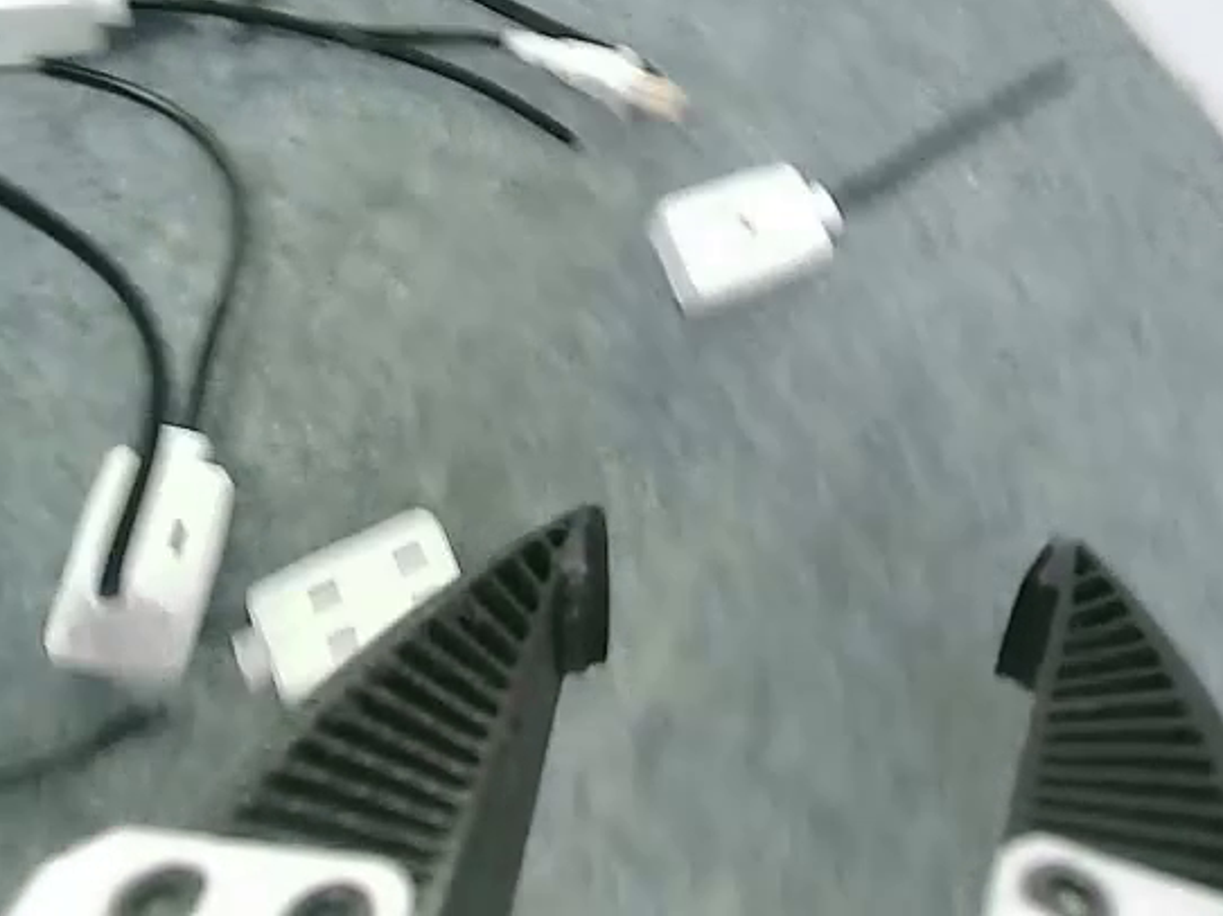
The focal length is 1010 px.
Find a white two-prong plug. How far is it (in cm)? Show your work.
Location: (335, 601)
Edge pixels: (242, 670), (435, 518)
Size in pixels = √((435 − 242)² + (670 − 518)²) = 246 px
Actual size ≈ 5.8 cm
Depth = focal length × actual size ÷ size in pixels = 1010 × 5.8 ÷ 246 = 23.8 cm
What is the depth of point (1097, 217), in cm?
37.2
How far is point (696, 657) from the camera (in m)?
0.290
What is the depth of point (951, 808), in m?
0.304
